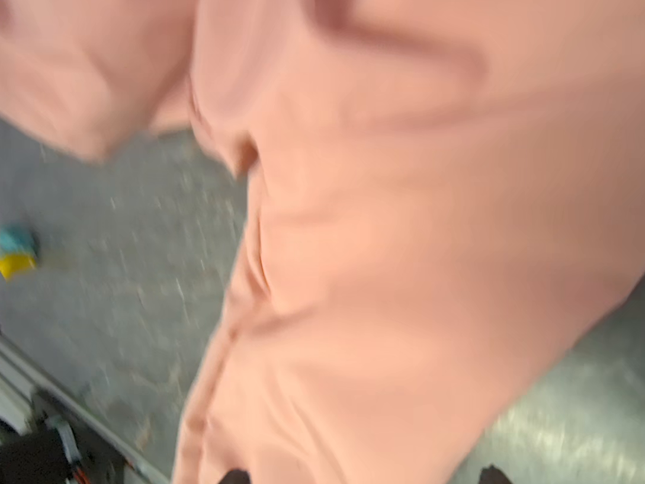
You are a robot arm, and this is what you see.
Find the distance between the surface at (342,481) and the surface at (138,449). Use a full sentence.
The distance separating the surface at (342,481) and the surface at (138,449) is roughly 9.4 in.

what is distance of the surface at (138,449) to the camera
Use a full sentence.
The distance from the camera to the surface at (138,449) is 13.9 in.

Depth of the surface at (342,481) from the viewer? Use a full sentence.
In camera coordinates, the surface at (342,481) has a depth of 7.5 in.

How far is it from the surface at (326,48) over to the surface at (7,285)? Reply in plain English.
Straight-line distance, the surface at (326,48) to the surface at (7,285): 22.9 in.

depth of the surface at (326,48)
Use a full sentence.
In this image, the depth of the surface at (326,48) is roughly 6.4 in.

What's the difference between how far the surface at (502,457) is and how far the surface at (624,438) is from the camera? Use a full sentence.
The surface at (502,457) is more remote from the camera than the surface at (624,438) by 1.0 in.

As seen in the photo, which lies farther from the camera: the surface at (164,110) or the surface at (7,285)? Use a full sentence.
Between the surface at (7,285) and the surface at (164,110), the one that lies farther from the camera is the surface at (7,285).

